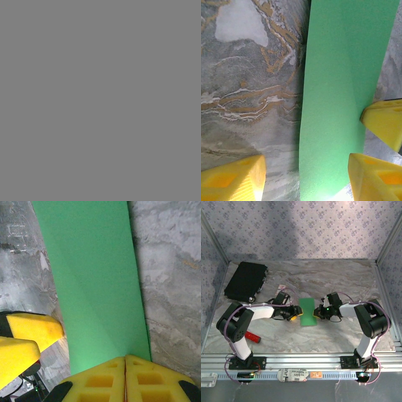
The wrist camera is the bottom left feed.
the paper at pixel 94,284 camera range (centimeters) = 10
side shift to align with the paper at pixel 94,284 (centimeters; use signs: + is right) = -2
the paper at pixel 94,284 offset above or below gripper aim (wrist camera) (centimeters; use signs: + is down) = -4
